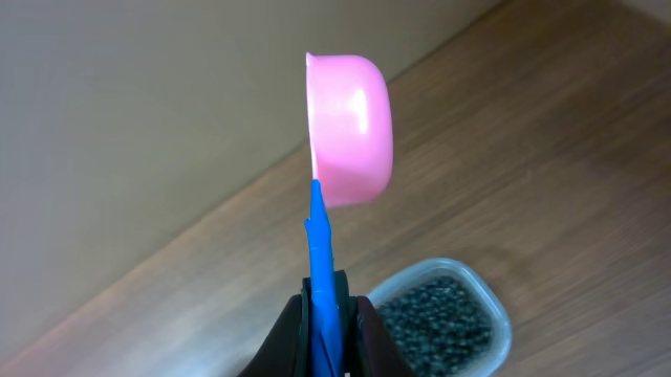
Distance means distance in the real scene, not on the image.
Question: What distance separates pixel (402, 41) from pixel (294, 202)? Reply in plain English.
Answer: ~30.3 cm

Question: Find the distance between pixel (582, 313) and pixel (104, 344). Reply in plain English.
Answer: approx 69.9 cm

Question: Distance, pixel (584, 92) to pixel (442, 309)? Reply in plain English.
Answer: It's about 34.7 cm.

